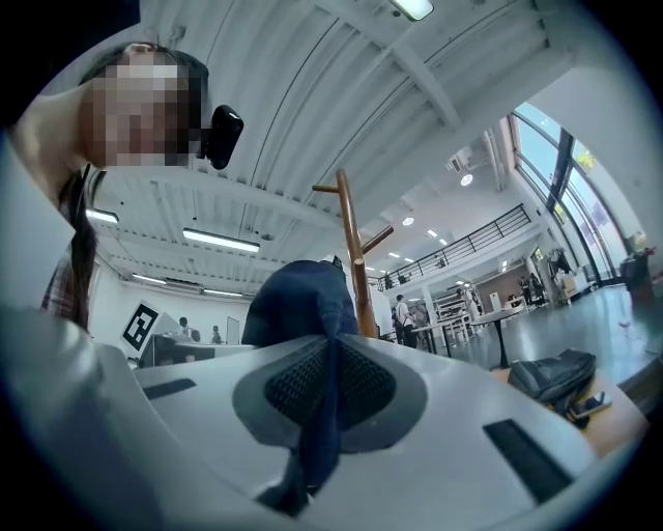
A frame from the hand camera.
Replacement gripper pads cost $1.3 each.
Question: depth of the rack at (352,250)
Give it in feet.
Answer: 1.1 ft

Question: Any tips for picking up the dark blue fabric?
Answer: Pinch a fold gently, don't yank it.

Question: Where along the depth axis is the spot at (292,185), counting from the camera (feet)?
Answer: 5.9 ft

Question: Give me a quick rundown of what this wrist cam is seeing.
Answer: It's a fisheye view of a big, bright indoor space with a white ceiling, strip lights, an upper-level railing and tall windows on the right. A person with a blurred-out face leans in at the upper left, and dark blue fabric hangs in the middle near a wooden post with pegs. Tables, a few people and other gear are in the background.

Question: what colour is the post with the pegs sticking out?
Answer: Brown, like wood.

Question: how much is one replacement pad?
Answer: $1.3

